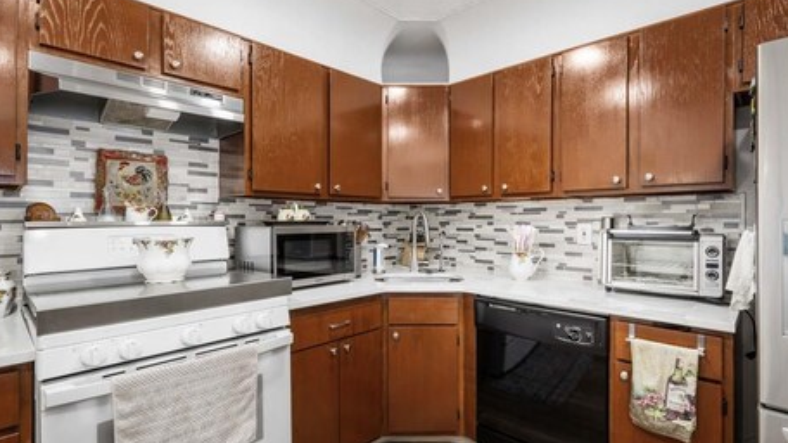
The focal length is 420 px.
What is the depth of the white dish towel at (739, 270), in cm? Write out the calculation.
Opposite edges: (744, 230), (743, 310)
Physical span ≈ 30.6 cm
Span in pixels = sqrt((744 - 743)^2 + (310 - 230)^2) = 80 px
Distance = focal length * physical span / span in pixels = 420 * 30.6 / 80 = 160.7 cm
